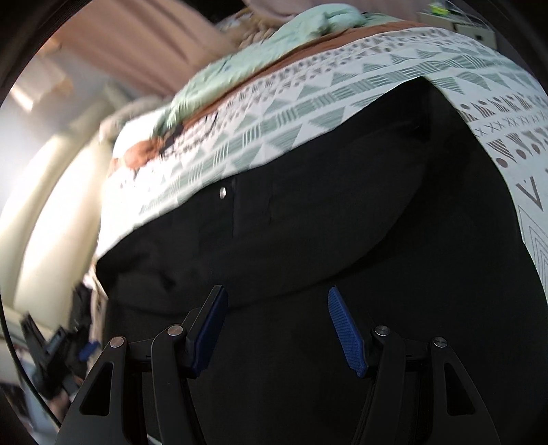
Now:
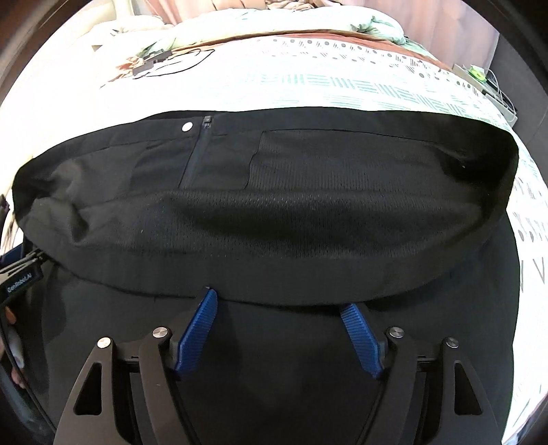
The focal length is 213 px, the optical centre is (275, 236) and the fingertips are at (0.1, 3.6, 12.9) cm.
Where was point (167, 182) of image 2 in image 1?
[223, 235]
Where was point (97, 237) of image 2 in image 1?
[183, 287]
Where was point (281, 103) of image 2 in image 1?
[282, 146]
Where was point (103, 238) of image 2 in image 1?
[187, 287]
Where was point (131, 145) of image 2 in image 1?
[189, 219]
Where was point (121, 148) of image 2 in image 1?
[182, 222]
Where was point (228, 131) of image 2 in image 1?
[249, 187]
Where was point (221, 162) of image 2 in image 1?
[252, 210]
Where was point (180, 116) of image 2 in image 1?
[214, 188]
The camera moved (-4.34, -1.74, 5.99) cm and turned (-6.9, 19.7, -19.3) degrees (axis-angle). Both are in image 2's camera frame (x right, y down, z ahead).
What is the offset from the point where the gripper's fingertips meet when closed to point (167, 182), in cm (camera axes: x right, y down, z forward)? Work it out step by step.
Match in image 1: (223, 235)
Lens distortion: too large to triangulate
Estimated depth ≈ 16.3 cm
Right of the camera ≈ -9.4 cm
Down from the camera ≈ -4.6 cm
Offset = (right, down, depth) - fingertips = (-9.4, -4.6, 16.3) - (0.1, 3.6, 12.9) = (-9.5, -8.2, 3.4) cm
Between the fingers? no
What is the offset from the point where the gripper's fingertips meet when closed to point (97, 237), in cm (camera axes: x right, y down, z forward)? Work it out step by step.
Match in image 1: (183, 287)
Lens distortion: too large to triangulate
Estimated depth ≈ 13.9 cm
Right of the camera ≈ -15.9 cm
Down from the camera ≈ 0.1 cm
Offset = (right, down, depth) - fingertips = (-15.9, 0.1, 13.9) - (0.1, 3.6, 12.9) = (-16.0, -3.5, 1.0) cm
Between the fingers? no
